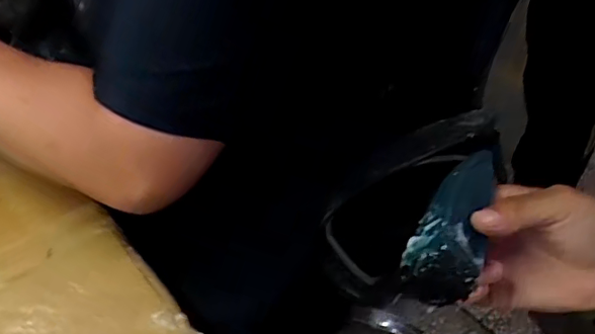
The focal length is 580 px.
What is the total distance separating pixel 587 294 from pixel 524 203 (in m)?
0.07

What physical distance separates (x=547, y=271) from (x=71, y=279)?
378mm

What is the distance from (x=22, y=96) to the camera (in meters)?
0.45

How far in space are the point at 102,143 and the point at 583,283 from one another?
1.117 ft

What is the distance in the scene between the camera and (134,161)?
1.435 ft

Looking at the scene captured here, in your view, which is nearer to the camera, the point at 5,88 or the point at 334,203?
the point at 5,88

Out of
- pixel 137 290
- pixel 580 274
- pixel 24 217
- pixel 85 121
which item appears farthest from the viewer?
pixel 24 217

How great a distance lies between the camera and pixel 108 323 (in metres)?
0.46

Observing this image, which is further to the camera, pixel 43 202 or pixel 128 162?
pixel 43 202

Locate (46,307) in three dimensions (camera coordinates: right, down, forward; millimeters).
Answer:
(-207, 115, 477)

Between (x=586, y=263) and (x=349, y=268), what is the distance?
1.538 ft

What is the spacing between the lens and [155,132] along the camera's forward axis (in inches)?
16.72

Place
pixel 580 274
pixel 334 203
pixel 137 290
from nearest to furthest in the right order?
pixel 580 274 < pixel 137 290 < pixel 334 203

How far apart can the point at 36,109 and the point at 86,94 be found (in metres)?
0.05

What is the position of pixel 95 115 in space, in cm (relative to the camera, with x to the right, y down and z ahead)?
(-14.9, -3.8, 42.7)

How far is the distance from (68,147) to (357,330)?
35.38 inches

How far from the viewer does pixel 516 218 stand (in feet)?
1.07

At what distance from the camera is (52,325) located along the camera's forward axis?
456 millimetres

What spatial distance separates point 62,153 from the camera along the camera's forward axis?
1.464 feet

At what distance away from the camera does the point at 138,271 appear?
500mm

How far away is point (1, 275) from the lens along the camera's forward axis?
507 mm

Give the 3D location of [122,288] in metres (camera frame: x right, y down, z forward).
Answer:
(-0.146, 0.102, 0.485)
